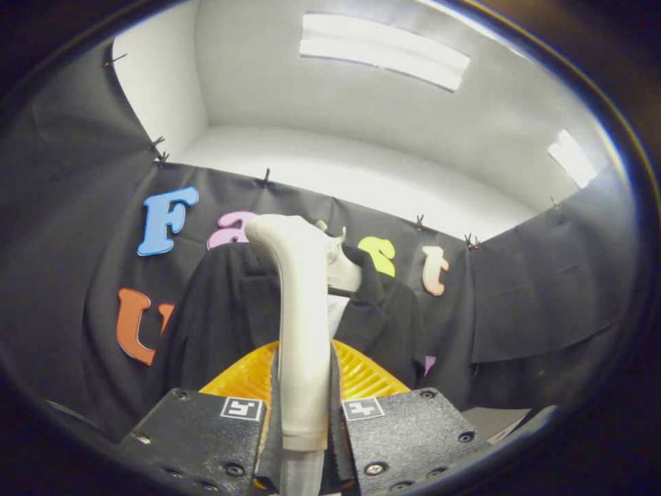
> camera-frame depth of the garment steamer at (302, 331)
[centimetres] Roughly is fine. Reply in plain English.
The z-distance from the camera to the garment steamer at (302, 331) is 12 centimetres.
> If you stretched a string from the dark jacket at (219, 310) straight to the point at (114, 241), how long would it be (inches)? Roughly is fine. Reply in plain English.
The direct distance between the dark jacket at (219, 310) and the point at (114, 241) works out to 30 inches.
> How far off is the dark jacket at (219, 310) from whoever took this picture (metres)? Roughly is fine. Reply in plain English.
From where the picture was taken, the dark jacket at (219, 310) is about 0.27 metres away.
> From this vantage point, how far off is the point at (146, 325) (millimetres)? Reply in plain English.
The point at (146, 325) has a depth from the camera of 532 millimetres.
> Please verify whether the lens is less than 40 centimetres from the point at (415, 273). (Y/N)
N
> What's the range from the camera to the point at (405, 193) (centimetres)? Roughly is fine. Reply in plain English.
The point at (405, 193) appears at a camera distance of 151 centimetres.
